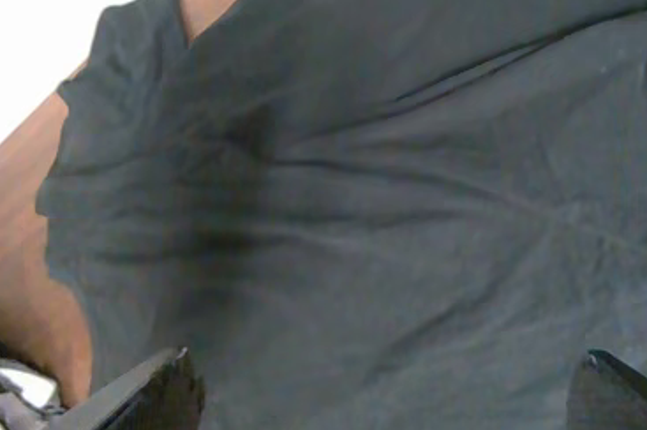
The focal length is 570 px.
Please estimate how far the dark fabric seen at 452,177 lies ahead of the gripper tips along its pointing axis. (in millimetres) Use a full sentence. The remaining forward travel before the fingers are even with the dark fabric seen at 452,177 is 322 millimetres.
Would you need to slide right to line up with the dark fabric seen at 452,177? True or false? True
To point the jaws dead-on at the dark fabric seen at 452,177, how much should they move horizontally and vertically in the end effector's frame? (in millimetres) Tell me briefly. Shift 50 millimetres right and 116 millimetres down.
